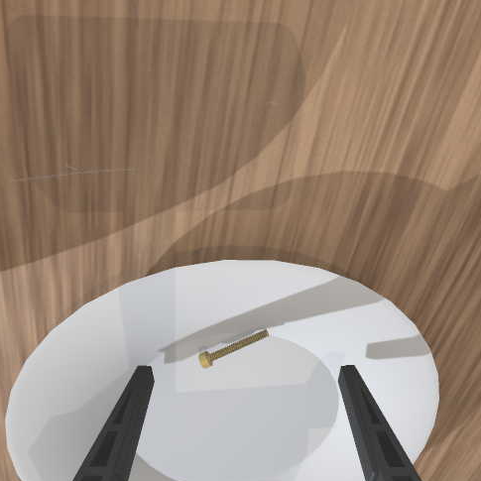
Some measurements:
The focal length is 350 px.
hand lateral shift for the plate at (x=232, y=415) ... 0.6 cm to the left
point (x=80, y=70) left-right offset from the gripper axis ... 4.4 cm to the left
the bolt lateral position vs fingertips ... 1.3 cm to the left
lateral move to align with point (x=216, y=194) ... 1.0 cm to the left
point (x=80, y=70) forward offset from the fingertips along the gripper's pointing direction ... 1.7 cm
